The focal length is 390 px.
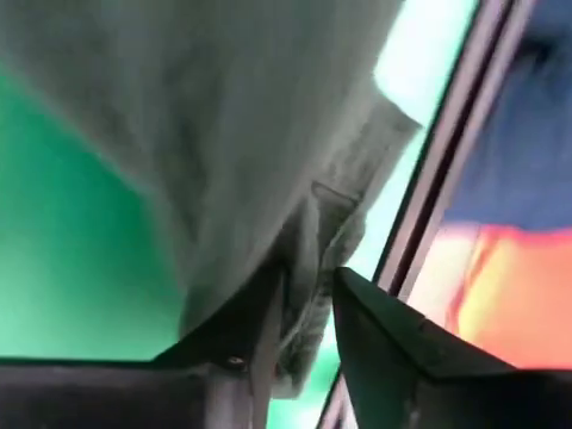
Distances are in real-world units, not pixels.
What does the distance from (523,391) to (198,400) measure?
0.030 metres

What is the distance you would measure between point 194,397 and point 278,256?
0.069m

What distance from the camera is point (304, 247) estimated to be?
105 mm

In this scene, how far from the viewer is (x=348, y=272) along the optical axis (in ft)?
0.331

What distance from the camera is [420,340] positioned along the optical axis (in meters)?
0.066

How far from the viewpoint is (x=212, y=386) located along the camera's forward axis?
0.119ft

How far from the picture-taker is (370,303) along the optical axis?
0.081 m

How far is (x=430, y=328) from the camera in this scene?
71mm

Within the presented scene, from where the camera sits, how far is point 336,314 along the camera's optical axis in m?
0.097

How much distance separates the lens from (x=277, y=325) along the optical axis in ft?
0.303

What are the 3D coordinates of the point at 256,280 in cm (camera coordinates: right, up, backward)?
(-0.7, -1.6, -9.3)

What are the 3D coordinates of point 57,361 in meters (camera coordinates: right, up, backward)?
(-0.021, -0.014, -0.034)

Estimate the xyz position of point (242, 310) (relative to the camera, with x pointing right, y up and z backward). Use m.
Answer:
(-0.009, -0.019, -0.075)

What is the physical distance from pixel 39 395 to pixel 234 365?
27 millimetres

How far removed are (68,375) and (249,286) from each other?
0.184 ft

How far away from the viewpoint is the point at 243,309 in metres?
0.076
